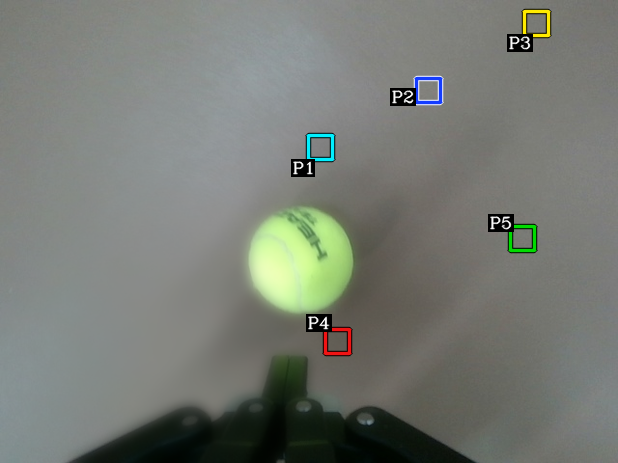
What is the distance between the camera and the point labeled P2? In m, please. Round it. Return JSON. {"estimate_m": 0.25}
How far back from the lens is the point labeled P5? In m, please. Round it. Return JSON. {"estimate_m": 0.28}
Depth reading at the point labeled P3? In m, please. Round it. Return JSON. {"estimate_m": 0.25}
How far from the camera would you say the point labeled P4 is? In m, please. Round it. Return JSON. {"estimate_m": 0.28}
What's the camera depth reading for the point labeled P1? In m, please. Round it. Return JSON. {"estimate_m": 0.25}
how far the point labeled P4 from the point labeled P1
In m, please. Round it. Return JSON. {"estimate_m": 0.14}
